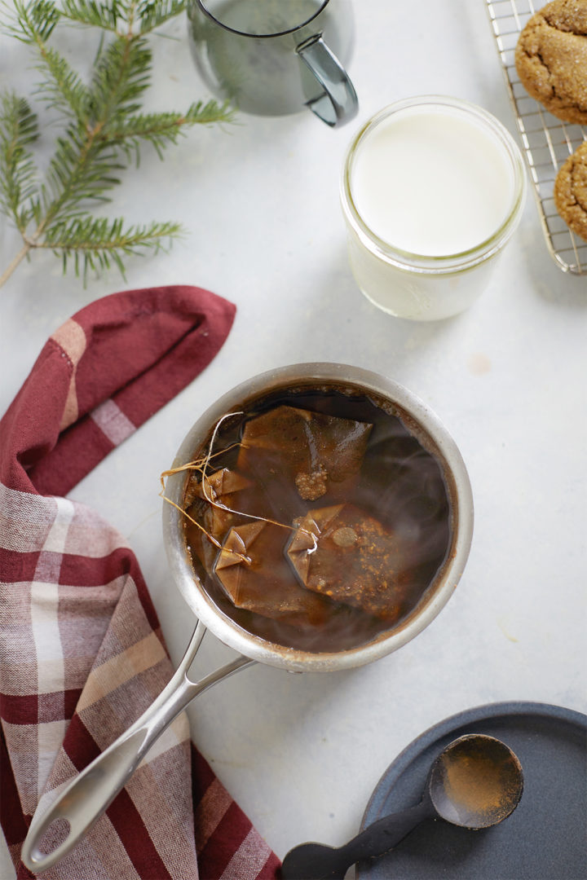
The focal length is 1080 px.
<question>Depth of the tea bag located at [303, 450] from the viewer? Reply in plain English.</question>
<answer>Approximately 21.7 inches.</answer>
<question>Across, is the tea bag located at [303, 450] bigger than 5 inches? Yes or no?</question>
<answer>No.</answer>
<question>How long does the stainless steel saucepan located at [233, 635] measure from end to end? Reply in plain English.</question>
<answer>close to 12.0 inches</answer>
